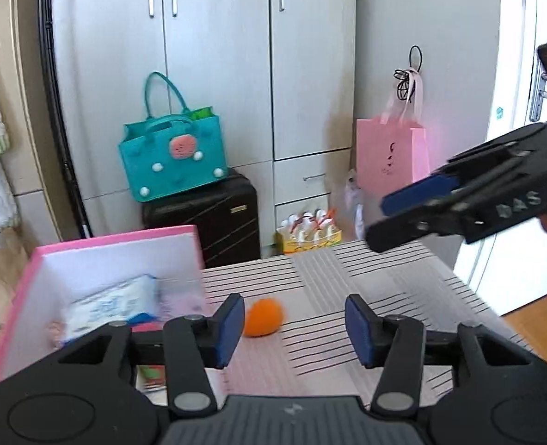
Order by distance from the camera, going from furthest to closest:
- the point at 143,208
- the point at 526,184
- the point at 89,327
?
the point at 143,208
the point at 89,327
the point at 526,184

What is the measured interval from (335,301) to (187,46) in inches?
35.93

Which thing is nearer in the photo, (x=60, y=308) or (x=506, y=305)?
(x=60, y=308)

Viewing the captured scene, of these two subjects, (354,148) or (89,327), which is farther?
(354,148)

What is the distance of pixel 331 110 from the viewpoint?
1267mm

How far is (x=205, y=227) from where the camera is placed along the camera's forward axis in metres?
1.029

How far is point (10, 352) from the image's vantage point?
0.769 ft

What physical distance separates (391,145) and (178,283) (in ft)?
2.741

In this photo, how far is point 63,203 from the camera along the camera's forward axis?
3.975ft

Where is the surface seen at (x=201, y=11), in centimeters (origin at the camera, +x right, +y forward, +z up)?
(-23.5, 92.4, 66.1)

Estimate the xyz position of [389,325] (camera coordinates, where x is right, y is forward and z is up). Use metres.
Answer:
(0.038, 0.106, -0.034)

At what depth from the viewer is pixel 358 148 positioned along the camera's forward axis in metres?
1.166

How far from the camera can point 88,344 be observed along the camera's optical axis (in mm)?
81

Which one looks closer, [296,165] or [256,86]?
[256,86]

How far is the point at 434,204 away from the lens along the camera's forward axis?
6.50 inches

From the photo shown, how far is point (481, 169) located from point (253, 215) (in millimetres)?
912

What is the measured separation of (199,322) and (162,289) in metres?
0.328

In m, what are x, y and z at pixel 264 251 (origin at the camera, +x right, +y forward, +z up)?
(-0.037, 1.458, -0.122)

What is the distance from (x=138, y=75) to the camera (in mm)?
951

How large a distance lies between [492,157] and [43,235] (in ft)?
4.673

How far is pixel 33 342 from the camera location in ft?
0.937

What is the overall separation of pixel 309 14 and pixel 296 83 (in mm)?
262

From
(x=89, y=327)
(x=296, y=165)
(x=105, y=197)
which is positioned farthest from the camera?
(x=296, y=165)
